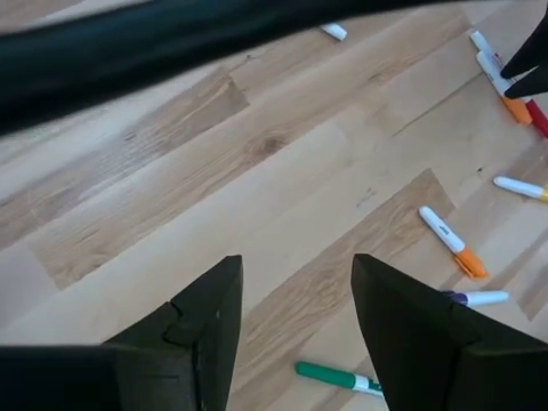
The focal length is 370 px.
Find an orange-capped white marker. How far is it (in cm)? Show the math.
Pixel: (468, 262)
Edges: (419, 209), (483, 278)
Size in pixels = √((483 - 419)² + (278 - 209)²) = 94 px
Real size ≈ 8.5 cm
Depth = focal length × real size / size in pixels = 370 × 8.5 / 94 = 33.5 cm
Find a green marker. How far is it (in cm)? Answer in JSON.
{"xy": [357, 383], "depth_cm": 28.1}
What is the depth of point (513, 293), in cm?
34.4
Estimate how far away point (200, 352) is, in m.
0.061
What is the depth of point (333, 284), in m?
0.297
